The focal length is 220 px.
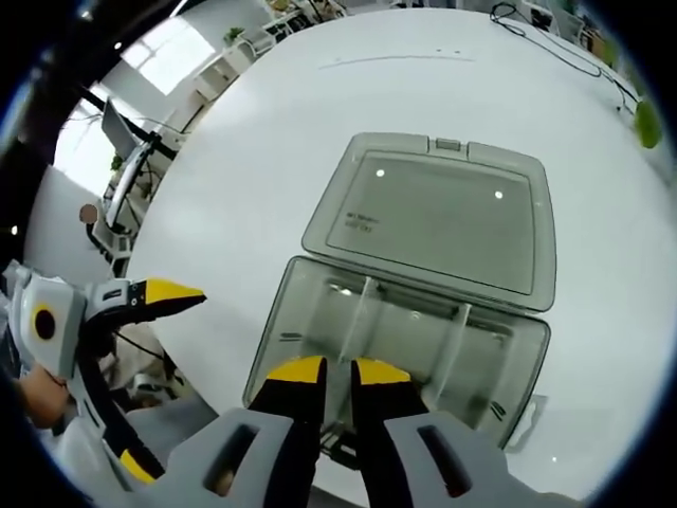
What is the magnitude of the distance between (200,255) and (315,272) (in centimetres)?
20.7

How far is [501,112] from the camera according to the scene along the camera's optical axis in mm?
160

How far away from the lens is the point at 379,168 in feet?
0.54

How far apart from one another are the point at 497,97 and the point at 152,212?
74.8 centimetres

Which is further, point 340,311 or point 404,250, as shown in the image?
point 340,311

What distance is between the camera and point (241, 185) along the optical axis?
0.27 m

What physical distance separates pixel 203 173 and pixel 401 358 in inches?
17.05

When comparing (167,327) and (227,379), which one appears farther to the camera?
(167,327)

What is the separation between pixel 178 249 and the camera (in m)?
0.30

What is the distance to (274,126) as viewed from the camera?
0.966 ft

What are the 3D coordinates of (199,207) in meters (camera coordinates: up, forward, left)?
(0.083, 0.307, 0.228)

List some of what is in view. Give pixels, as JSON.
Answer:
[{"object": "clear divider strip", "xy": [364, 313]}, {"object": "clear plastic box", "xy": [402, 345]}]

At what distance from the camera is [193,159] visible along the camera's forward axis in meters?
0.41

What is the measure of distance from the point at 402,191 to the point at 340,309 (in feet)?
0.33

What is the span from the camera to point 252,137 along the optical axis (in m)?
0.31

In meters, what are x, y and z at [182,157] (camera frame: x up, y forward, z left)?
(0.281, 0.460, 0.434)

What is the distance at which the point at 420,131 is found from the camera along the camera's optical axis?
19.1cm

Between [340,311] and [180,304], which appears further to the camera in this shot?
[340,311]
